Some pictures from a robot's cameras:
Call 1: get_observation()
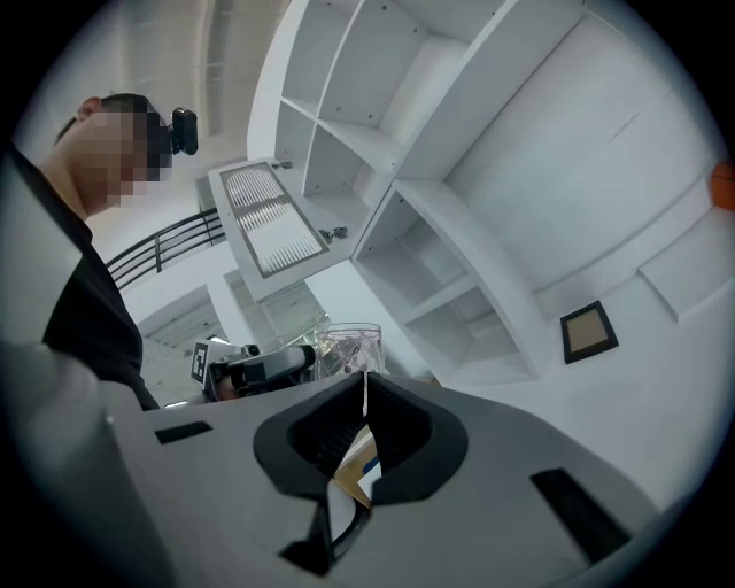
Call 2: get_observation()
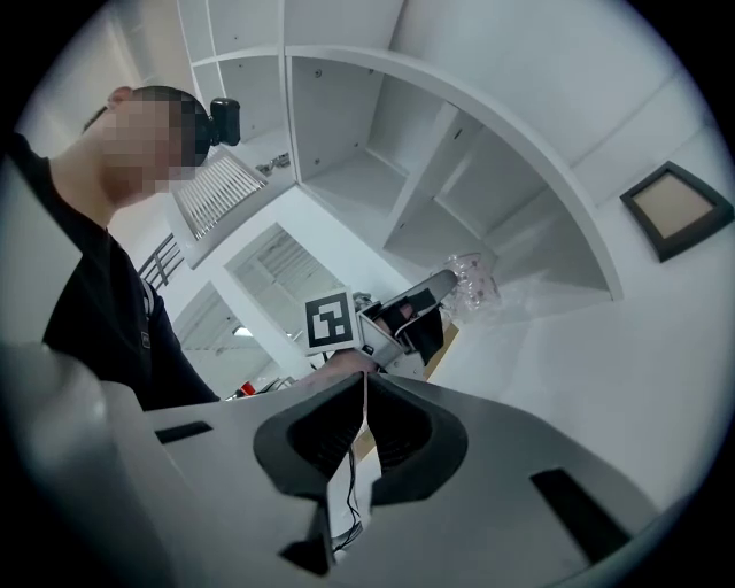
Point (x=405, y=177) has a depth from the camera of 0.409m.
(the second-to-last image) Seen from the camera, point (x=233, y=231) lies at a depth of 0.430m.
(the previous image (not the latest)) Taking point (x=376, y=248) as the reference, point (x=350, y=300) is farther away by 0.706m.
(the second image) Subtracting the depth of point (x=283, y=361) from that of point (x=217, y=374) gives 1.208m.
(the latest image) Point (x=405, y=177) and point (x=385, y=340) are 0.437m apart.
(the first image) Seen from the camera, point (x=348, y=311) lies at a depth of 1.365m.
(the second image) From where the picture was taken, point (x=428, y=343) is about 0.204m away.
